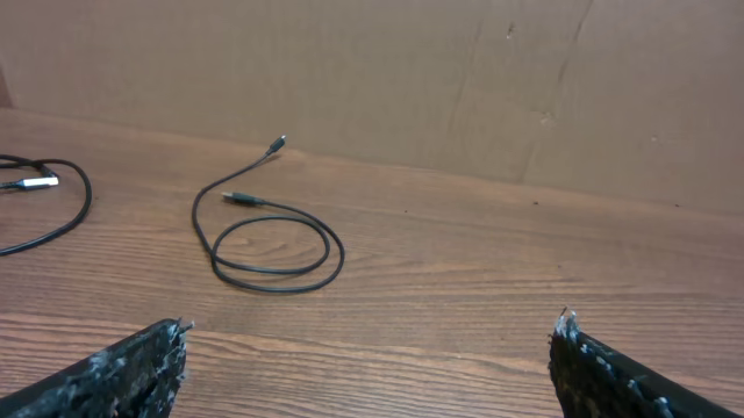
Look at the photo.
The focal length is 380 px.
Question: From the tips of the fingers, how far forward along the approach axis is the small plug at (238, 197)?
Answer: ~33.4 centimeters.

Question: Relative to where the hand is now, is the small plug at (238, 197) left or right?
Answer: Left.

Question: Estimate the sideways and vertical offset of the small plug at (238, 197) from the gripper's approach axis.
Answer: Left 15.8 centimeters and down 11.1 centimeters.

